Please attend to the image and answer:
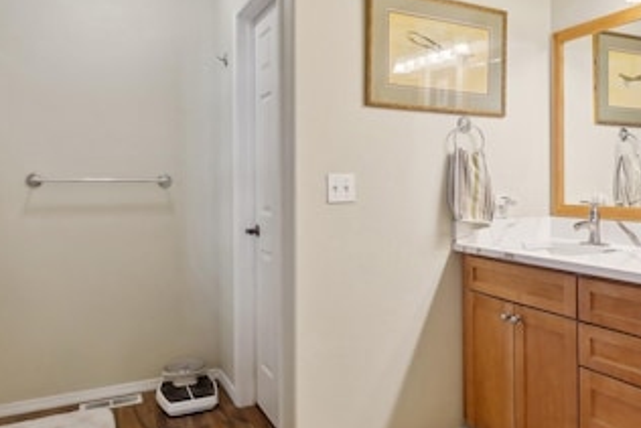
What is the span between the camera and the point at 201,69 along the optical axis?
3.52 m

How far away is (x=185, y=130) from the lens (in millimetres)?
3496

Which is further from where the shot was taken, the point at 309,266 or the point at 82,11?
the point at 82,11

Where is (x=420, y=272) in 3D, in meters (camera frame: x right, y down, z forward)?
(0.44, 0.25, 2.40)

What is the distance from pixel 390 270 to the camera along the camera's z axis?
2.35 m

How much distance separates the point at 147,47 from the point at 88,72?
0.32 m

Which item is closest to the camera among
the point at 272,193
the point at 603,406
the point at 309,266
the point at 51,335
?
the point at 603,406

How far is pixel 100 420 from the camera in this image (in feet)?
10.1

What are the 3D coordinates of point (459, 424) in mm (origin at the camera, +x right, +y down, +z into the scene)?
(624, 928, 2508)

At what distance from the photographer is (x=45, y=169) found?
330 cm

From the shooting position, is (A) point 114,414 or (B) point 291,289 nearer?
(B) point 291,289

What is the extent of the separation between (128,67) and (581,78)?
7.88ft

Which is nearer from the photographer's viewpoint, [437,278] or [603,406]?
[603,406]

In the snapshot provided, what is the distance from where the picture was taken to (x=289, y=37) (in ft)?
7.33

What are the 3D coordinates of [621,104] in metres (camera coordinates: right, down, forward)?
(1.28, -0.46, 2.21)

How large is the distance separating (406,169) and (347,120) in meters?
0.32

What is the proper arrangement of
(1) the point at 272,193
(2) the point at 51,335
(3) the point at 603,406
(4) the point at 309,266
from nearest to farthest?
(3) the point at 603,406 < (4) the point at 309,266 < (1) the point at 272,193 < (2) the point at 51,335

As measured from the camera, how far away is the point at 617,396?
1636 millimetres

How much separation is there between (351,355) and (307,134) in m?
0.88

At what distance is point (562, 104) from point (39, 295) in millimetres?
2784

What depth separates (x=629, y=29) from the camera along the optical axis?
2147 millimetres

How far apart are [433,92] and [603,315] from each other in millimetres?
1158

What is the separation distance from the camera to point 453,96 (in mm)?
2396
